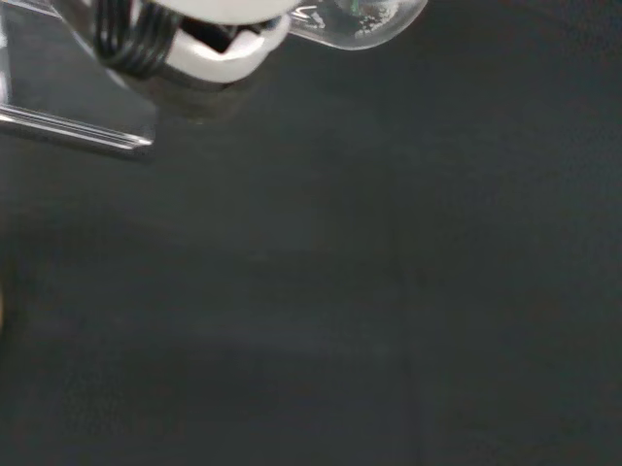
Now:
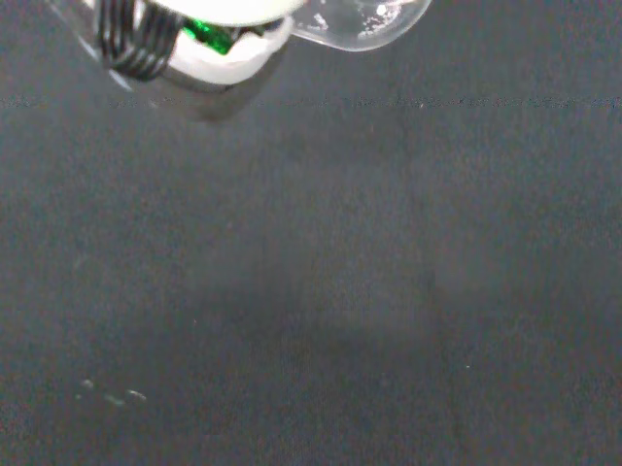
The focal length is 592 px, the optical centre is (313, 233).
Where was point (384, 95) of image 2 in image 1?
[395, 138]
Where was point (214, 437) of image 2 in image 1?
[310, 281]
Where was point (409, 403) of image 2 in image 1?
[396, 286]
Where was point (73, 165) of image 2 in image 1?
[242, 140]
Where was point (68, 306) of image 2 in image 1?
[242, 209]
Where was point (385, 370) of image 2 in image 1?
[387, 269]
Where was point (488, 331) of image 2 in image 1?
[434, 262]
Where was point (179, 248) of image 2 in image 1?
[294, 193]
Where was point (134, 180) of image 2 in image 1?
[272, 155]
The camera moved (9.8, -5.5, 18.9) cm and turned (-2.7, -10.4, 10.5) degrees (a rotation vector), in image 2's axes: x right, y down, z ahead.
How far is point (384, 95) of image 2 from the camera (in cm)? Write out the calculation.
Match in image 1: (395, 138)
Lens distortion: small
Corrected for the turn = (395, 138) rotated by (2.7, 10.4, -10.5) degrees = (487, 81)
Disparity in x = 487 - 384 = 103 px
Pixels from centre = 487 - 313 = 174 px
Depth = (focal length * move right - pixels from centre * move ahead) / disparity = (592 * 9.8 - 174 * 18.9) / 103 = (5801.6 - 3288.6) / 103 = 2513 / 103 = 24.4 cm
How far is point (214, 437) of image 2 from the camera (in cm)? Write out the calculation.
Match in image 1: (310, 281)
Lens distortion: small
Corrected for the turn = (310, 281) rotated by (2.7, 10.4, -10.5) degrees = (424, 243)
Disparity in x = 424 - 214 = 210 px
Pixels from centre = 424 - 313 = 111 px
Depth = (focal length * move right - pixels from centre * move ahead) / disparity = (592 * 9.8 - 111 * 18.9) / 210 = (5801.6 - 2097.9) / 210 = 3703.7 / 210 = 17.6 cm
